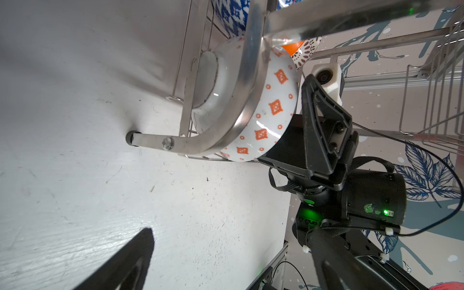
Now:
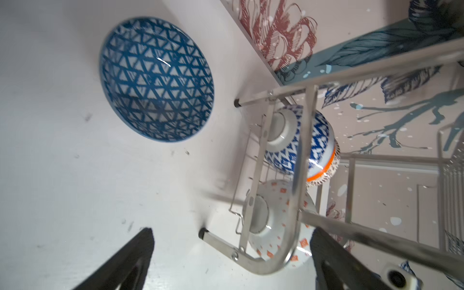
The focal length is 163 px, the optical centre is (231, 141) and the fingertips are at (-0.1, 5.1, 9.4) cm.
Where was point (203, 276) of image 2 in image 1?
[146, 195]
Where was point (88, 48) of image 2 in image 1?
out of view
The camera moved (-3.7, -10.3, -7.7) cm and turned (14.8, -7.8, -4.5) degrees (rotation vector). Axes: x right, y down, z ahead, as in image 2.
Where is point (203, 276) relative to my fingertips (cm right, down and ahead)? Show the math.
Match in image 1: (146, 195)
Lens distortion: small
With the camera's turn undone = (146, 195) rotated by (-14.8, 7.8, 4.5) degrees = (159, 235)
Disparity in x = 159 - 203 = -44 px
Pixels from centre = 159 - 231 = -72 px
Depth = (focal length * move right - pixels from centre * move ahead) / disparity = (163 * (-3.7) - (-72) * (-7.7)) / (-44) = (-603.1 - 554.4) / (-44) = -1157.5 / (-44) = 26.3 cm
Right of the camera ~ -4.6 cm
Down from the camera ~ 20.3 cm
Offset = (right, down, depth) - fingertips = (-4.6, 20.3, 26.3) - (-0.1, 5.1, 9.4) = (-4.5, 15.2, 16.9) cm
Would closing now pinch that exact spot? no
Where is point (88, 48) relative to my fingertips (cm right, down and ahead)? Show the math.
Match in image 1: out of view, so can't triangulate
Depth by eye ~ 16.8 cm
Right of the camera ~ -14.8 cm
Down from the camera ~ -8.9 cm
Offset = (right, down, depth) - fingertips = (-14.8, -8.9, 16.8) - (-0.1, 5.1, 9.4) = (-14.7, -14.0, 7.4) cm
Would closing now pinch that exact spot? no
